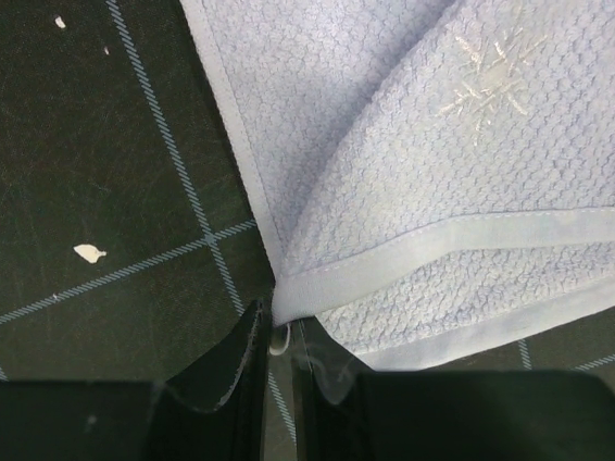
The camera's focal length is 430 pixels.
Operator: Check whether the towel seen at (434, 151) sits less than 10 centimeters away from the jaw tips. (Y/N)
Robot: Y
